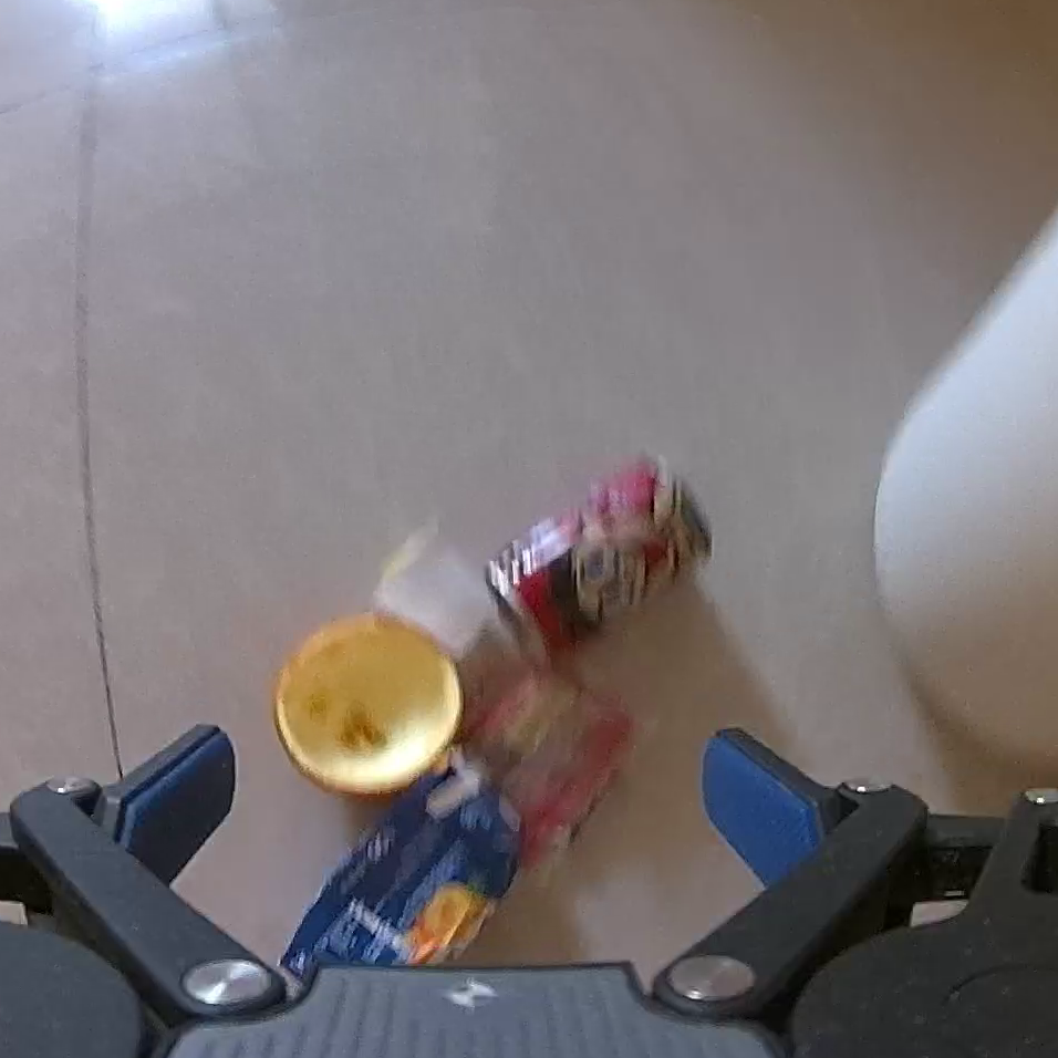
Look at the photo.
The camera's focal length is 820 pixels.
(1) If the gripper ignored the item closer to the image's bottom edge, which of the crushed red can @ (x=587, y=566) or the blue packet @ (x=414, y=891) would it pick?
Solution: The crushed red can.
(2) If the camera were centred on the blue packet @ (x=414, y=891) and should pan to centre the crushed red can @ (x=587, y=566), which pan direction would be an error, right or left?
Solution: Left.
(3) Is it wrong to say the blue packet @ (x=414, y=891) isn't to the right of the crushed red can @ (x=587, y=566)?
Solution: No.
